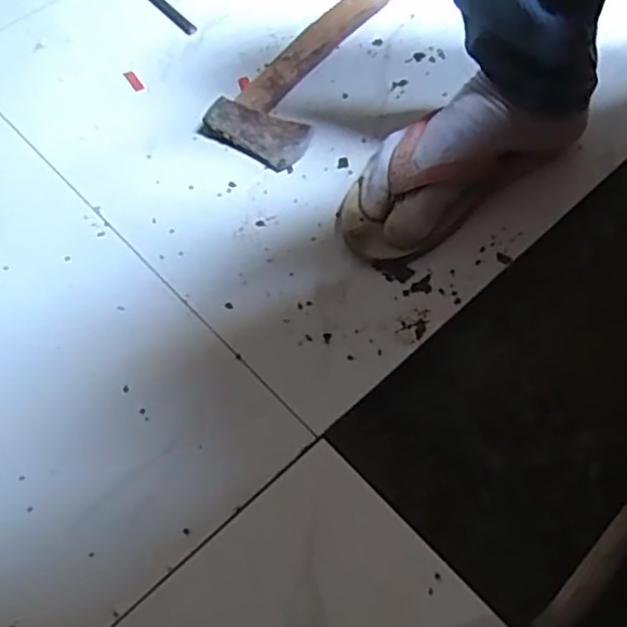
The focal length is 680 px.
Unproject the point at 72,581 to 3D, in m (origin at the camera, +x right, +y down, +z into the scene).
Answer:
(-0.155, 0.177, 0.476)

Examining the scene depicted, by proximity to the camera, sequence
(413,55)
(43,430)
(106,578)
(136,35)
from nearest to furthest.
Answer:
1. (106,578)
2. (43,430)
3. (413,55)
4. (136,35)

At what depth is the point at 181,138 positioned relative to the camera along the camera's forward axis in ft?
2.240

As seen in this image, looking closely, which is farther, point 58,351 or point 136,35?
point 136,35

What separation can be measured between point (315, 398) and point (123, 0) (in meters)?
0.562

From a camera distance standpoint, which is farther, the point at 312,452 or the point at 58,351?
the point at 58,351

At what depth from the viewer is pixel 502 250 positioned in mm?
562

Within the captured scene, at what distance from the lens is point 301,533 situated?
463mm

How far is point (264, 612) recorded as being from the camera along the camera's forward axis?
17.42 inches

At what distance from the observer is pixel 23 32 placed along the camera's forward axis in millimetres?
805

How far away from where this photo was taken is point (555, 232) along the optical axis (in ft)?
1.860

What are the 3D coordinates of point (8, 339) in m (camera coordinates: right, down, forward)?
(-0.241, 0.021, 0.584)

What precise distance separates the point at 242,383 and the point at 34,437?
0.157 m

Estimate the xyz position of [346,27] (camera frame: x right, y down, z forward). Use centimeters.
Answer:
(3.9, -30.4, 72.2)

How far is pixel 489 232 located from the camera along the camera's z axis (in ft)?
1.868

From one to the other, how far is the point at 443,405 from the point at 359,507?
0.333 feet

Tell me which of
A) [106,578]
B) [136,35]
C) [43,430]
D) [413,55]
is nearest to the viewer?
[106,578]

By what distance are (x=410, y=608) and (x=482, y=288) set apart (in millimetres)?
250

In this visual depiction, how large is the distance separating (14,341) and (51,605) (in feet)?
0.701

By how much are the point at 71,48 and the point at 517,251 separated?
1.742 ft

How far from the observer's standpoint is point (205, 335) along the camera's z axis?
1.833ft

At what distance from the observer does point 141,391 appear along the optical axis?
541 mm
